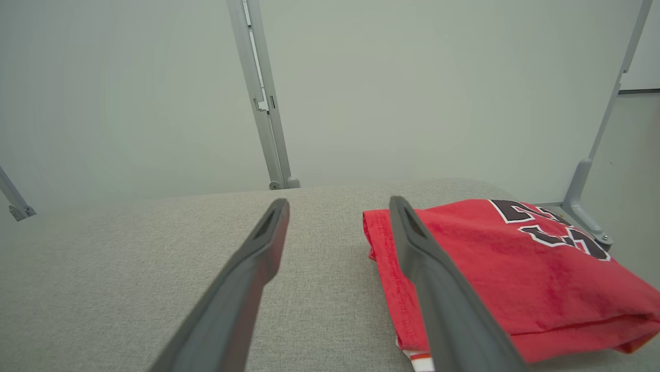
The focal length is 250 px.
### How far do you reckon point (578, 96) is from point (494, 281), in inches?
31.5in

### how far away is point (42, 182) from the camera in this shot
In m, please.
0.878m

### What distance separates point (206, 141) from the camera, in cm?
78.3cm

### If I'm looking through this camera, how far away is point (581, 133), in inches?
28.4in

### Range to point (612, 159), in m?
0.706m

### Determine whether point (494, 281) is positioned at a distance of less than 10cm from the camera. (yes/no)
no

